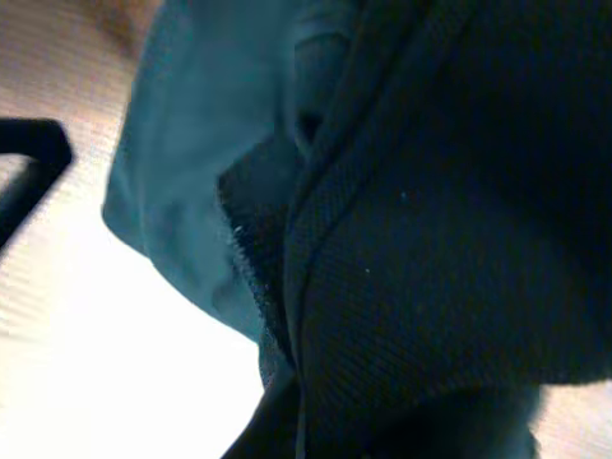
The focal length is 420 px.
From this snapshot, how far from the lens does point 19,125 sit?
12.8 centimetres

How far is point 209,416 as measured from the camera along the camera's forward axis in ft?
0.824

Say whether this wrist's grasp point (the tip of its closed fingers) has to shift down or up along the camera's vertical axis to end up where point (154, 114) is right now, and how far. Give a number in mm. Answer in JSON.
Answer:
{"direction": "up", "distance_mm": 79}

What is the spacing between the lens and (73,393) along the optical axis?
261 millimetres

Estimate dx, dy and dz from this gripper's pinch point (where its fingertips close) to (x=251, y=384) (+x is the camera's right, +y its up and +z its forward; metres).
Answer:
(-0.036, -0.052, 0.139)

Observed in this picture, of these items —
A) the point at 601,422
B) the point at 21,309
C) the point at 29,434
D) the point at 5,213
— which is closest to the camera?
the point at 5,213

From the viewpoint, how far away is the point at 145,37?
159 mm

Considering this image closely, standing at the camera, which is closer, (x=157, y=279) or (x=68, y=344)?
(x=157, y=279)

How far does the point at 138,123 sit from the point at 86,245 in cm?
7.7

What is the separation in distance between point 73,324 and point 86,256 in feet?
0.158

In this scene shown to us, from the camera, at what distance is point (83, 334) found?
23.6 centimetres

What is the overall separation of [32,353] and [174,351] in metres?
0.089

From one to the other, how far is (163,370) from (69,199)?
10.6 centimetres

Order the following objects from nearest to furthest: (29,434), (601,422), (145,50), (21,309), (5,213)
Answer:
(5,213) < (145,50) < (601,422) < (21,309) < (29,434)

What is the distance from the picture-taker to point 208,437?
0.260m

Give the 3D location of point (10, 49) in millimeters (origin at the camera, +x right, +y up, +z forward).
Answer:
(-117, 72, 170)

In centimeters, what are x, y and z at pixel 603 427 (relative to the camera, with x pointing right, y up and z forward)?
(15.8, -10.5, 20.8)

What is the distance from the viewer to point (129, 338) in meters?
0.232

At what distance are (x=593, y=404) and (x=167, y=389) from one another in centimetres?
23.2

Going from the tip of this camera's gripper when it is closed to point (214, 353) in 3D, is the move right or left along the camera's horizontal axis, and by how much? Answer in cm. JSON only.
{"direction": "left", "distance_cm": 5.5}

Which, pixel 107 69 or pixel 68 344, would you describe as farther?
pixel 68 344

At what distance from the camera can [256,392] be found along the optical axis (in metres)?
0.235

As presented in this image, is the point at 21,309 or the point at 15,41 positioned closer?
the point at 15,41

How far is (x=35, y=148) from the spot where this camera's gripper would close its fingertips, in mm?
113

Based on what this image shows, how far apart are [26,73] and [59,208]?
6.0 cm

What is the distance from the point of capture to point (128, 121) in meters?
0.167

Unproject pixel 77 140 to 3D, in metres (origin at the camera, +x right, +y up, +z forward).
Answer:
(-0.098, 0.038, 0.183)
